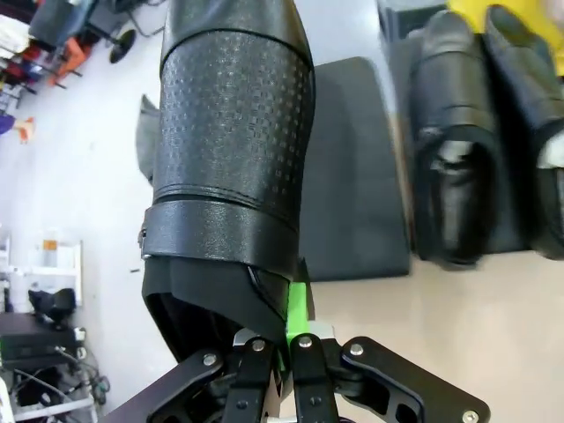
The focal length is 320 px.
Query: the depth at the lifted shoe located at (x=233, y=150)?
[a] 8.3in [b] 4.5in [c] 2.4in
Result: b
Query: how far apart the lifted shoe located at (x=233, y=150) and pixel (x=90, y=138)
[a] 57.0in [b] 107.3in
Result: b
Query: Of pixel (x=436, y=121) and pixel (x=505, y=260), which has the smaller depth?
[a] pixel (x=505, y=260) [b] pixel (x=436, y=121)
Result: b
